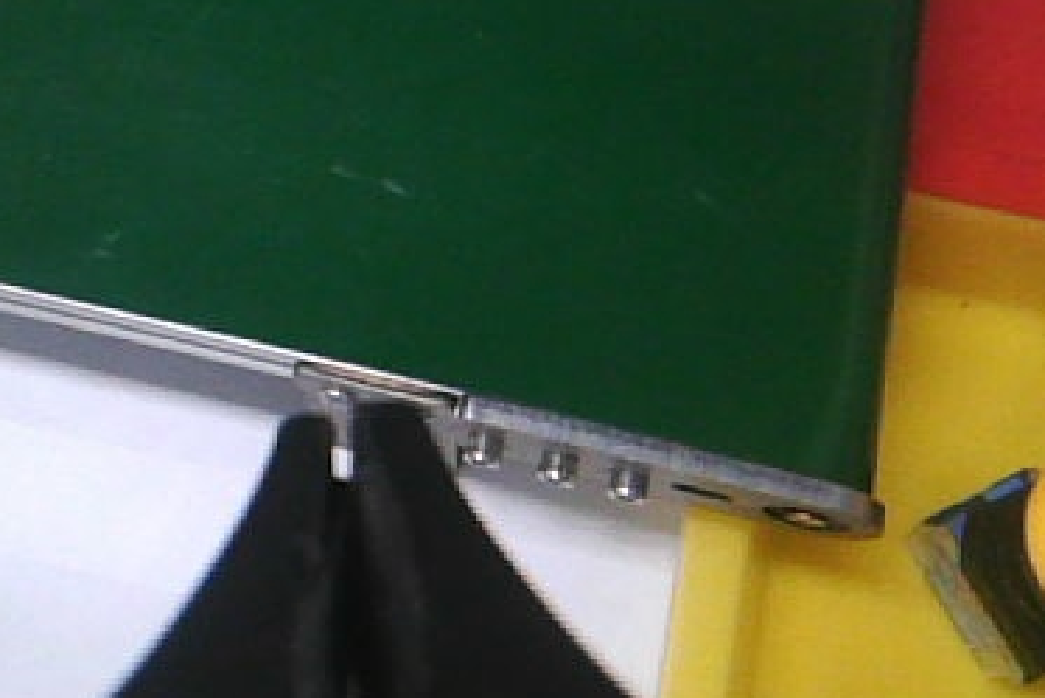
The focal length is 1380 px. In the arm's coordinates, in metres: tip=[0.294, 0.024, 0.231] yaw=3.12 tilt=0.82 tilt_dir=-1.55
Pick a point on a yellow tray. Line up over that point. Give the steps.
Yellow tray: pixel (825, 679)
Where the gripper would land: (411, 684)
Error right in the image: about 0.090 m
Error up in the image: about 0.006 m
Image right, in the arm's axes = (cos(yaw), sin(yaw)) = (cos(3.12), sin(3.12)) = (-1.000, 0.022)
Image up, in the arm's axes = (-sin(yaw), cos(yaw)) = (-0.022, -1.000)
Move = error right * image right + error up * image up = 0.090 * (-1.000, 0.022) + 0.006 * (-0.022, -1.000) = (-0.090, -0.004) m
Target = tip + move = (0.294, 0.024) + (-0.090, -0.004) = (0.204, 0.020) m
Distance to move = sqrt((-0.090)^2 + (-0.004)^2) = 0.090 m
Lined up before the move (within 0.02 m)? 0.090 >= 0.02, so no
